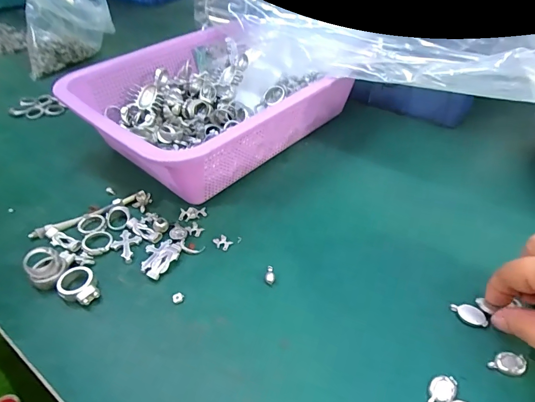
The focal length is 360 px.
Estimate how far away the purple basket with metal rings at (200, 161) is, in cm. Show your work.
Edge pixels: (53, 93), (353, 81)
True span ≈ 33.8 cm
Apparent span = sqrt((353 - 53)^2 + (93 - 81)^2) = 300 px
Distance = focal length * true span / apparent span = 360 * 33.8 / 300 = 40.6 cm
